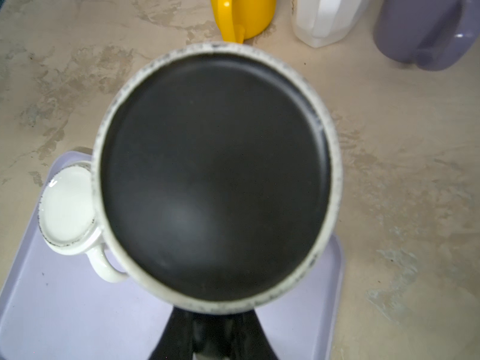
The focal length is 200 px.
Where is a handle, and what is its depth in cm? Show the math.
Position in the image: (102, 266)
Endpoints: (91, 248), (118, 282)
Size in the image = sqrt((118 - 91)^2 + (282 - 248)^2) = 43 px
Real size ≈ 3.9 cm
Depth = focal length * real size / size in the image = 200 * 3.9 / 43 = 18.1 cm
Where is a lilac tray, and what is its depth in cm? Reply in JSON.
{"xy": [66, 315], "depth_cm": 24.9}
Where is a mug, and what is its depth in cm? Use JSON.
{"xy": [244, 18], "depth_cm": 23.3}
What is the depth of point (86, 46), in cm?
35.8
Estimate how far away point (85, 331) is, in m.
0.24
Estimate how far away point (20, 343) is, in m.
0.26
